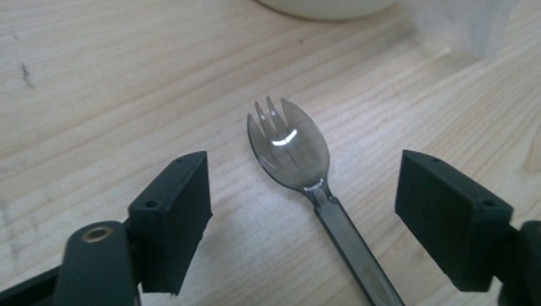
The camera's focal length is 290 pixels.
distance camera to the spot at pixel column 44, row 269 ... 113 mm
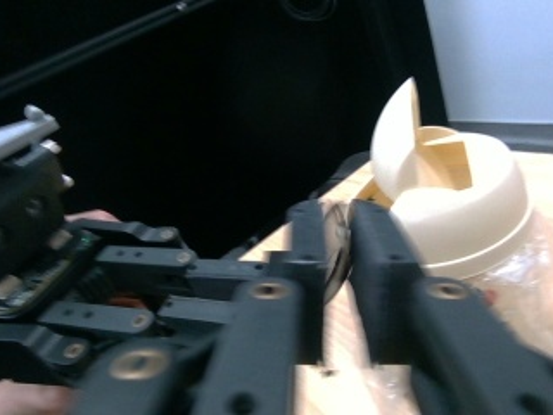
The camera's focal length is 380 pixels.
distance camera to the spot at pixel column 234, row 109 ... 1468 mm
